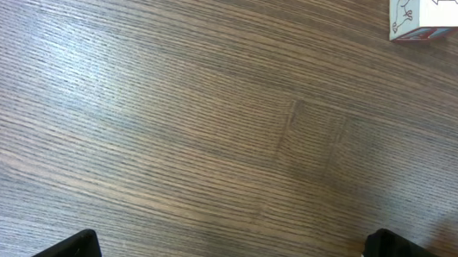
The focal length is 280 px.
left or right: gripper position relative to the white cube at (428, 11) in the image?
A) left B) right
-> A) left
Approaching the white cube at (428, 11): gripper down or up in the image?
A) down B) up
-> B) up
